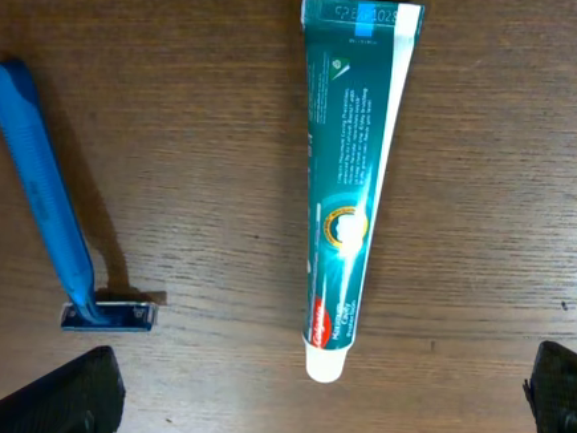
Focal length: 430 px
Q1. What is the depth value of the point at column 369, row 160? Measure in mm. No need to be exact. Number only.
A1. 133

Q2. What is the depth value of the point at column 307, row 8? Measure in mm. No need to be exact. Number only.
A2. 118

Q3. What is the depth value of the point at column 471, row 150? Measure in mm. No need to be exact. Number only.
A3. 142

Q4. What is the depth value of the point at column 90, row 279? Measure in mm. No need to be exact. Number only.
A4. 179

